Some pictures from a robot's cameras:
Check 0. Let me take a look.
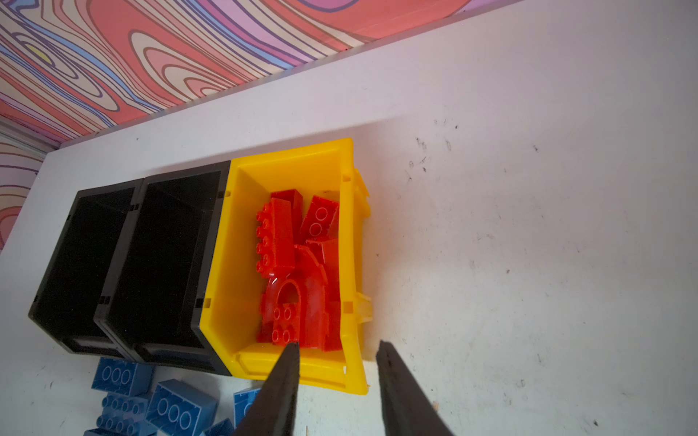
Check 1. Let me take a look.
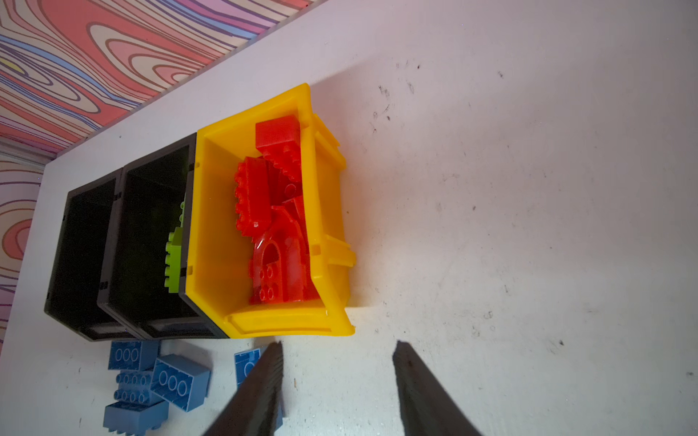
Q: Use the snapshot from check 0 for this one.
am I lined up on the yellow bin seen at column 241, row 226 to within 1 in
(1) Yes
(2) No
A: (2)
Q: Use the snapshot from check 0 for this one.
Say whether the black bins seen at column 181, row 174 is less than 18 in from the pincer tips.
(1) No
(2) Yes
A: (2)
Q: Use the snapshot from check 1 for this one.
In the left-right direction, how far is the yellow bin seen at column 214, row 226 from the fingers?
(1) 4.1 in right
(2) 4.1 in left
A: (2)
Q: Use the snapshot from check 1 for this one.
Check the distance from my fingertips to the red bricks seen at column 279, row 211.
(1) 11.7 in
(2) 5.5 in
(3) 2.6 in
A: (2)
